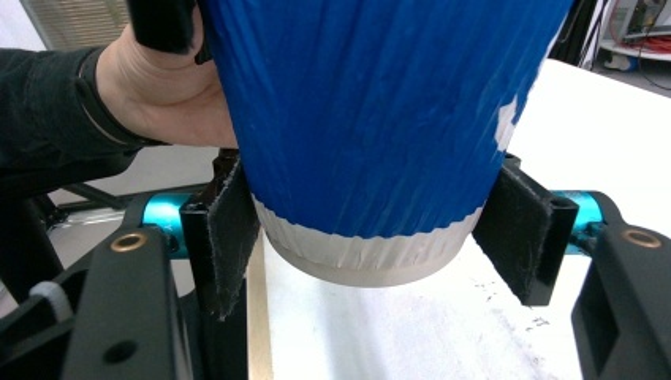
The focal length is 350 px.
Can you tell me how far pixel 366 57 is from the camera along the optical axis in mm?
62

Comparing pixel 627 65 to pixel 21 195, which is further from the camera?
pixel 627 65

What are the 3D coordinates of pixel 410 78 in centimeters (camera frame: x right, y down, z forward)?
(1.4, -2.1, 6.5)

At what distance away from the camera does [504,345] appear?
198mm

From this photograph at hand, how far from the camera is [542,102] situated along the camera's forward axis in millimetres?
466

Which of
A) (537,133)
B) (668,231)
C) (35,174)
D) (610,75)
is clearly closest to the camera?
(668,231)

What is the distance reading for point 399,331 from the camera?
0.211m

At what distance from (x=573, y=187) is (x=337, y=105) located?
0.326m

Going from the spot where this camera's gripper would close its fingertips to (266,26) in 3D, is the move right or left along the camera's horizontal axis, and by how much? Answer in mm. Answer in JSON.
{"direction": "left", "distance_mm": 21}

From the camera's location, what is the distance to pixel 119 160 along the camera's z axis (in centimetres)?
32.9

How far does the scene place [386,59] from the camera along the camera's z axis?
0.204ft

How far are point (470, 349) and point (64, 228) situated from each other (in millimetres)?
1589

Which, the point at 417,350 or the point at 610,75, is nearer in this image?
the point at 417,350

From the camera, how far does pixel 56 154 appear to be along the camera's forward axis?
27.0 cm

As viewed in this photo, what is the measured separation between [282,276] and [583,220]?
0.210m

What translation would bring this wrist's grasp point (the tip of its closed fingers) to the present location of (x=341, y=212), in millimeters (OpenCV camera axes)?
(-8, -2, -40)

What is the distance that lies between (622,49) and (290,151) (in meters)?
3.293

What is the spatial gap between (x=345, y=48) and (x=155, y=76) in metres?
0.120

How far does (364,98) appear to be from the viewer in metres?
0.067

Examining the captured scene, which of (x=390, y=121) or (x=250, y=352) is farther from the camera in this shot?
(x=250, y=352)

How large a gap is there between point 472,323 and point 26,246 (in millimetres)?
405

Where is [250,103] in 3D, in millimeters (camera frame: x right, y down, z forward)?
(-18, -18, 74)

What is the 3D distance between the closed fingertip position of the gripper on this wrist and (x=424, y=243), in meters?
0.035

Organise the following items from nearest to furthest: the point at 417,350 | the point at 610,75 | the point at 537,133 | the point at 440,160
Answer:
the point at 440,160, the point at 417,350, the point at 537,133, the point at 610,75

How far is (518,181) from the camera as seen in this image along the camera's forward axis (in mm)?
86

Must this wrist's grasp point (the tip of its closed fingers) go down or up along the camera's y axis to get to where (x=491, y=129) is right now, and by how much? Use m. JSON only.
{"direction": "up", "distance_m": 0.018}

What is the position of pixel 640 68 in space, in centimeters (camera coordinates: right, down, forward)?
(222.0, -87.7, 249.0)
